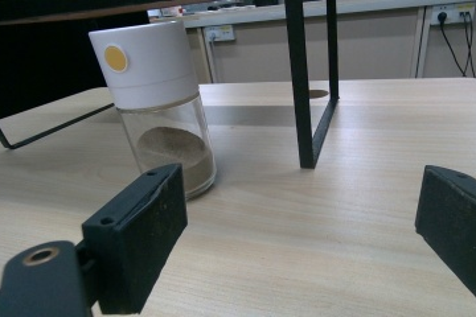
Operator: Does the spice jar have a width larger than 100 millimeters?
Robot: no
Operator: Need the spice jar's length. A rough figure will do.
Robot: Somewhere around 156 millimeters.
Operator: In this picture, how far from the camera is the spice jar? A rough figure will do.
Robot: That's 238 millimeters.
